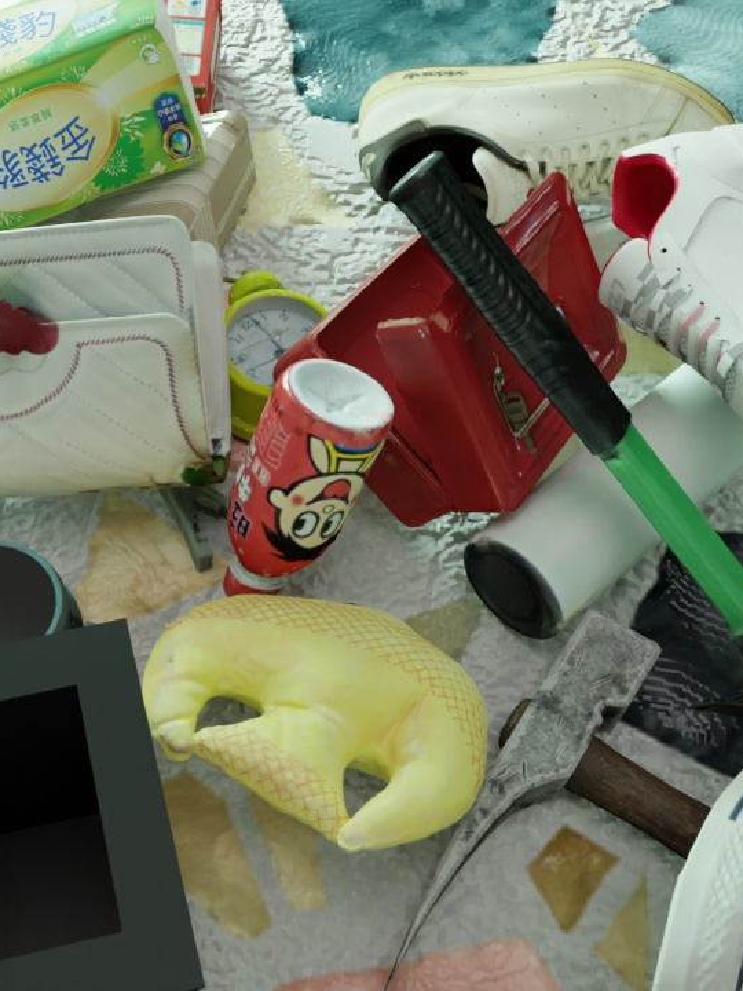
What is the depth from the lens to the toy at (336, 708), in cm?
60.9
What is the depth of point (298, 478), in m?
0.61
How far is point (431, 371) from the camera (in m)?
0.62
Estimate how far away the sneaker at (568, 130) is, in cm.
79.9
